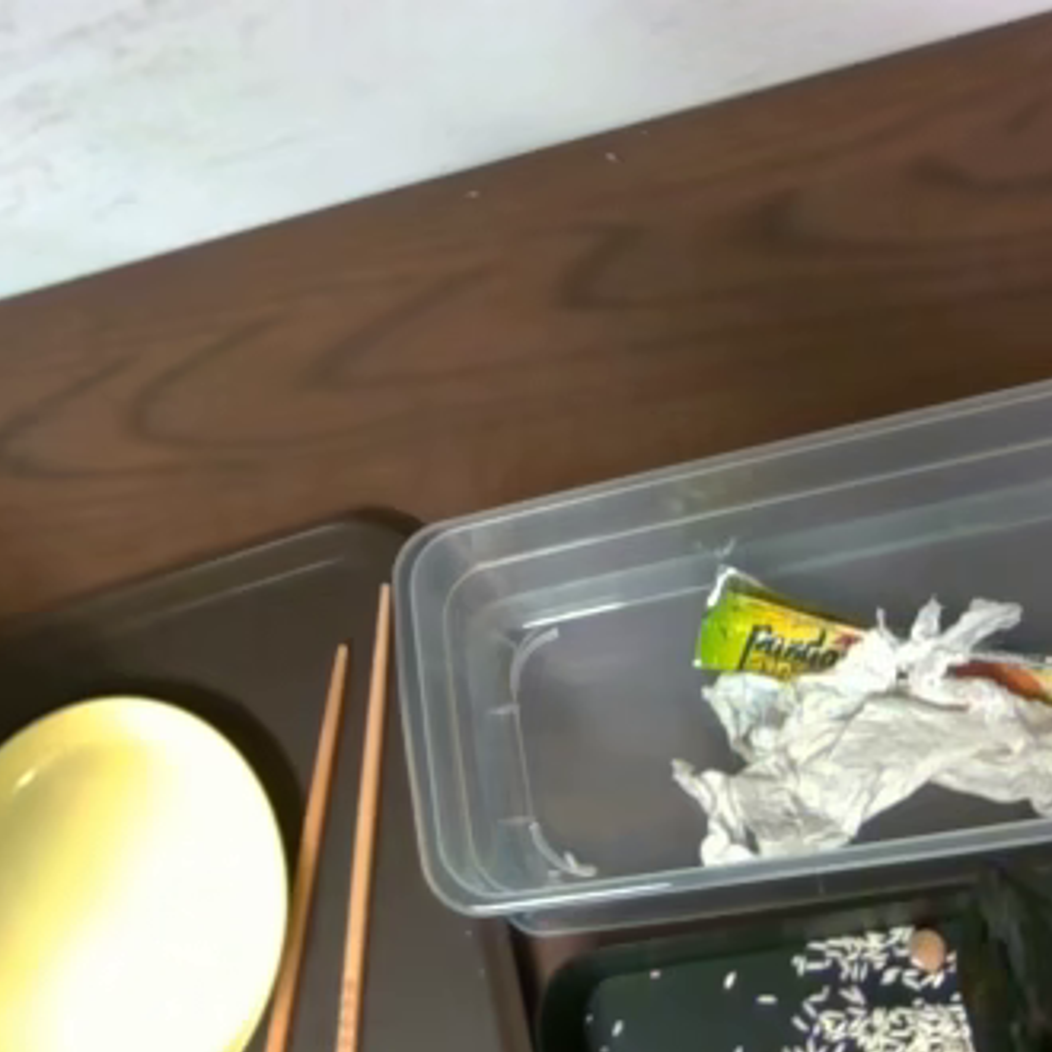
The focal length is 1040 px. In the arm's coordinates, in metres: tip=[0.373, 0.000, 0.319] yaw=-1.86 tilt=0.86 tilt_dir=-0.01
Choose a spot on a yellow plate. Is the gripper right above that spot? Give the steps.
Yellow plate: pixel (109, 846)
Going straight down, the gripper lands at: (707, 983)
Gap right in the image ≈ -0.257 m
Gap up in the image ≈ 0.056 m
Image right, in the arm's axes = (cos(yaw), sin(yaw)) = (cos(-1.86), sin(-1.86)) = (-0.285, -0.958)
Image up, in the arm's axes = (-sin(yaw), cos(yaw)) = (0.958, -0.285)
Move = gap right * image right + gap up * image up = -0.257 * (-0.285, -0.958) + 0.056 * (0.958, -0.285) = (0.127, 0.230) m
Goal = tip + move = (0.373, 0.000) + (0.127, 0.230) = (0.500, 0.230) m
Length of the move = sqrt(0.127^2 + 0.230^2) = 0.263 m
Lined up (within 0.02 m)? 0.263 >= 0.02, so no
